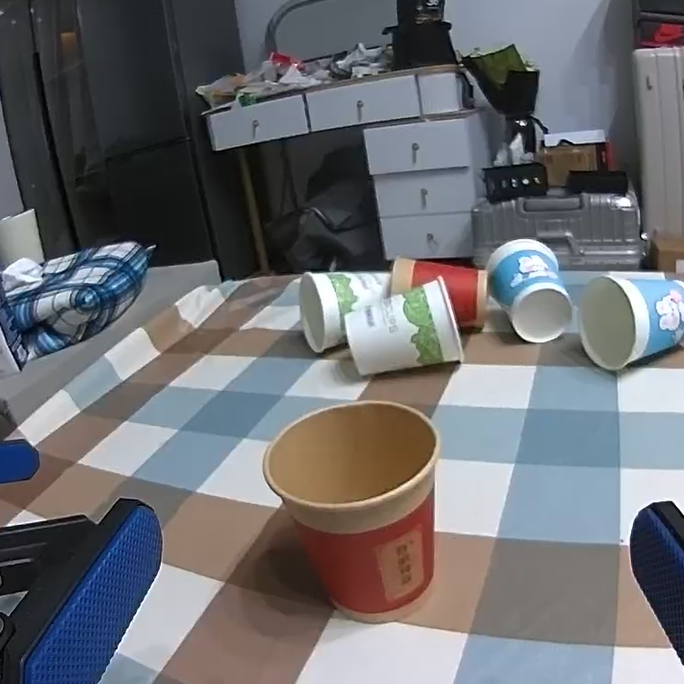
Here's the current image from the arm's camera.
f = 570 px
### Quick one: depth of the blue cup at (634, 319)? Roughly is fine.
~37cm

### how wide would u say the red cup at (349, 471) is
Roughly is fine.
~6cm

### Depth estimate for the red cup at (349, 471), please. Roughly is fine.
~26cm

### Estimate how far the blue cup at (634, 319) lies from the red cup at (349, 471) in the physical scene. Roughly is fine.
~23cm

